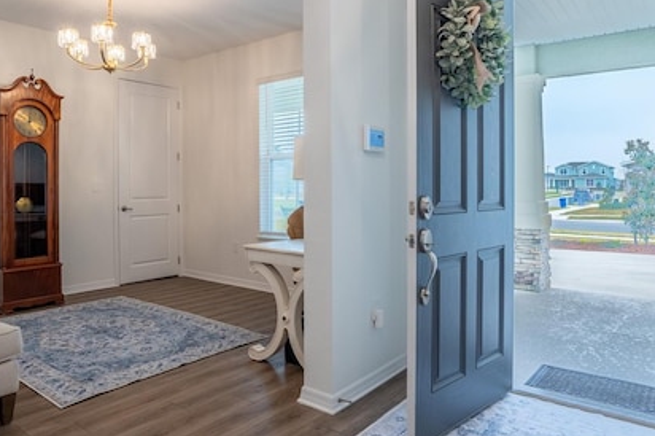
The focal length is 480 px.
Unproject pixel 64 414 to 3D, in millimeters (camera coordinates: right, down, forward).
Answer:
(-1357, 1004, 2536)

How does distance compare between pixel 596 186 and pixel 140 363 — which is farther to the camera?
pixel 596 186

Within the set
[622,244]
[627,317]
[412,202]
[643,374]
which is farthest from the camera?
[622,244]

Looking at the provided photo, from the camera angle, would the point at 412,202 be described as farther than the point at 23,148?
No

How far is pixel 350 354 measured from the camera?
264 centimetres

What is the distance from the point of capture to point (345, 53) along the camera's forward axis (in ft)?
8.12

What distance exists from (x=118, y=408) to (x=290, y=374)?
0.97 metres

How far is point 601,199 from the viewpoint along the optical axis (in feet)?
15.2

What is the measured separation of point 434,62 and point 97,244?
186 inches

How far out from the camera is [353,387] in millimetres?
2655

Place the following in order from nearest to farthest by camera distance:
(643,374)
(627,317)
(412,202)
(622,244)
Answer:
1. (412,202)
2. (643,374)
3. (627,317)
4. (622,244)

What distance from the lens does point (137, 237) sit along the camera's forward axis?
585 cm

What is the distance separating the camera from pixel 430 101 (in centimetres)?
204

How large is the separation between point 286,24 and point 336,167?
2.91 m

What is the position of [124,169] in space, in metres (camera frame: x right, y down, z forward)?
(-2.43, -0.59, 5.67)

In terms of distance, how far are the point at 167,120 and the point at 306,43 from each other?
407 centimetres

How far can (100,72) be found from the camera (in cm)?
535

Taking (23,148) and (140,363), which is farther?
(23,148)

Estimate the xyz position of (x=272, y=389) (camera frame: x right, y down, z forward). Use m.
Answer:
(-0.31, 0.97, 2.81)

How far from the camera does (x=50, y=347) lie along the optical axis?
3.48m

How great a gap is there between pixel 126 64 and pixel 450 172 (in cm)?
474

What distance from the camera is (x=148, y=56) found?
3.85m

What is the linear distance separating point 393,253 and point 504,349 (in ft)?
2.64
